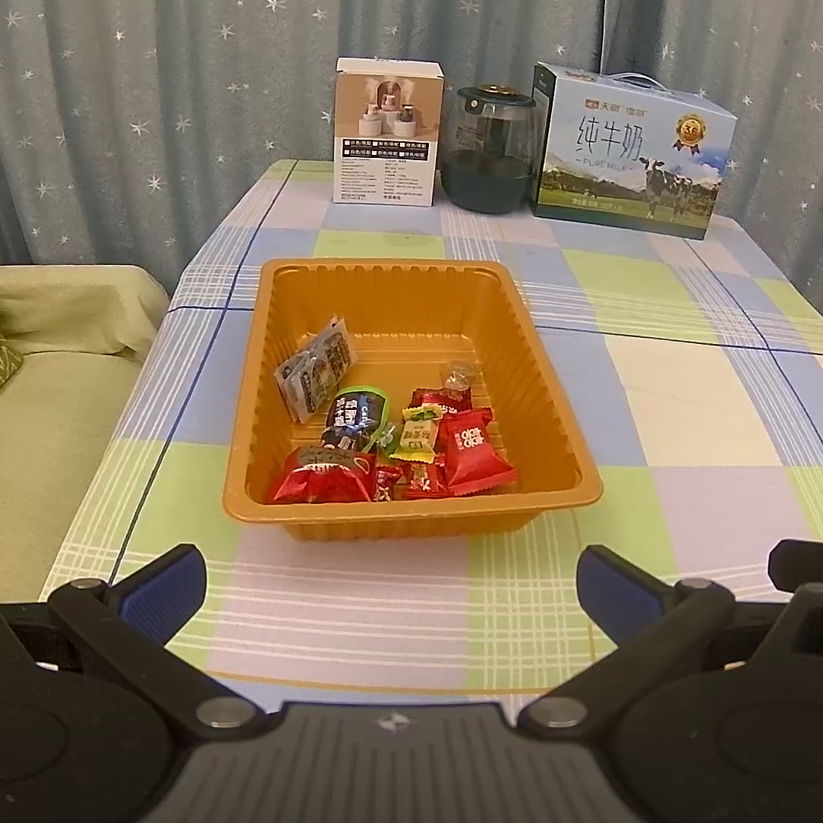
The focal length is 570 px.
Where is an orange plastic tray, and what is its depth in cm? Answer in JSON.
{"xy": [417, 316], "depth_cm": 50.9}
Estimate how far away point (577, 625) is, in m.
0.319
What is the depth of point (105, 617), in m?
0.079
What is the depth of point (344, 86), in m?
0.617
